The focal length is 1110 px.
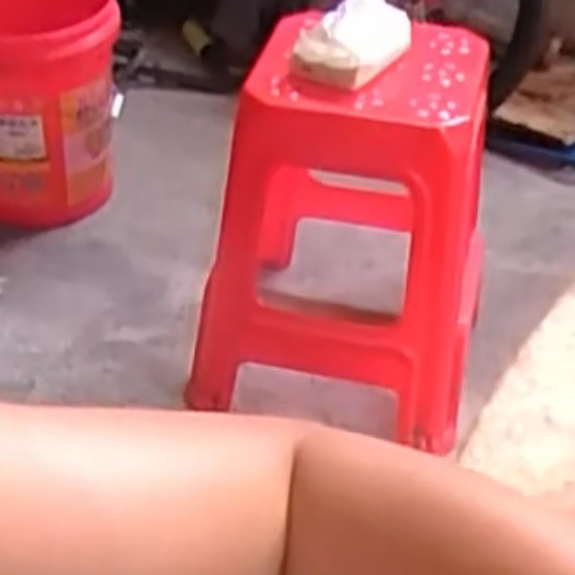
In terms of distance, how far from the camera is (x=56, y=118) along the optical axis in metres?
1.645

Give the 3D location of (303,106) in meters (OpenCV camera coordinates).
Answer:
(0.017, -0.205, 1.290)

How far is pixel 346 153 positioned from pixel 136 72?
0.924 metres

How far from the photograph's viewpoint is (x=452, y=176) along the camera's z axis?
51.10 inches

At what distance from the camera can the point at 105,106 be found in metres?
1.686

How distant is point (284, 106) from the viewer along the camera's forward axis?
1.280 m

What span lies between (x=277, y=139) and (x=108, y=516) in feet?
3.366

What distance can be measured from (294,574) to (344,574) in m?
0.016

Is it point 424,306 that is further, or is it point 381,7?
point 424,306

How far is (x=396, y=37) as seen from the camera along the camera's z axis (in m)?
1.368

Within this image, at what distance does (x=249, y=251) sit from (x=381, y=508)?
1178 mm

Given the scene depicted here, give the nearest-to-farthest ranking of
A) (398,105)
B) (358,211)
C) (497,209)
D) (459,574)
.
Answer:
(459,574) → (398,105) → (358,211) → (497,209)

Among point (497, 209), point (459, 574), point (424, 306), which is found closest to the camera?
point (459, 574)

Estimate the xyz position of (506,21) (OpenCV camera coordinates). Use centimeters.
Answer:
(39.7, -48.3, 211.3)

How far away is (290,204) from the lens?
166.5 centimetres

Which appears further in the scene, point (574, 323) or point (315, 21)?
point (315, 21)

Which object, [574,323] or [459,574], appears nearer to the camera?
[459,574]

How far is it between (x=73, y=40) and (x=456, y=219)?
0.602m

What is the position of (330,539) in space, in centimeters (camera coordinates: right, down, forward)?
(1.3, 7.5, 32.6)

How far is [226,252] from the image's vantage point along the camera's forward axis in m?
1.496

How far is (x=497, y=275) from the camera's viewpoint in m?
1.944

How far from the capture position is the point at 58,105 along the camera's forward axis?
5.340 ft

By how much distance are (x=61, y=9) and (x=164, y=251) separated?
41.7 cm
